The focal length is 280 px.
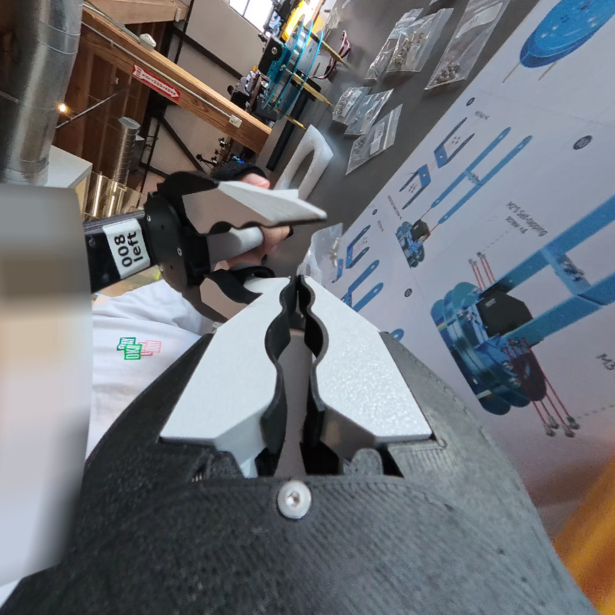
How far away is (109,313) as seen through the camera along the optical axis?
14.96 inches

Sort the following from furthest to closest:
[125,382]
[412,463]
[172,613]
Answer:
[125,382] > [412,463] > [172,613]

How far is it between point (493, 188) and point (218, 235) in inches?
6.68

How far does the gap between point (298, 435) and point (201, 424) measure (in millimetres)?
165

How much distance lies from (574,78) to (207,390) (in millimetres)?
188

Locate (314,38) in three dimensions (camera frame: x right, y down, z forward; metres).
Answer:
(0.008, -0.352, 0.363)

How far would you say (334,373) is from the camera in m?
0.081

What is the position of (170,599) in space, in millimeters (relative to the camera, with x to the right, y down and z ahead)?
(-19, 41, 40)

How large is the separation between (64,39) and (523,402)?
3.387 meters

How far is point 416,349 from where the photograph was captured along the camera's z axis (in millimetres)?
138

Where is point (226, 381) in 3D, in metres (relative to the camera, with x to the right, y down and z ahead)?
(-0.022, 0.020, 0.078)

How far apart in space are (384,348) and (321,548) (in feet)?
0.182

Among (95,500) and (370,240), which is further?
(370,240)

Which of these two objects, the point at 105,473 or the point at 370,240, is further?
the point at 370,240

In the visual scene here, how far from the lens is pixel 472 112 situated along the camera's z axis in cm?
17.0

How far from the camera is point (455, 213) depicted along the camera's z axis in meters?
0.151

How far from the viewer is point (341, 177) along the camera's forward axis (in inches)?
11.56

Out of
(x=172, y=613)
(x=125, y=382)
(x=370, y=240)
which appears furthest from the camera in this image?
(x=125, y=382)

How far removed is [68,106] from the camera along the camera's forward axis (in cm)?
436.4

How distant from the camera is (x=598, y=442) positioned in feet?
0.277

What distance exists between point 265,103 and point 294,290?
0.409 m

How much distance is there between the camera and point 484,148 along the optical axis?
15.1cm

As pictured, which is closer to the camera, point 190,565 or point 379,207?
point 190,565
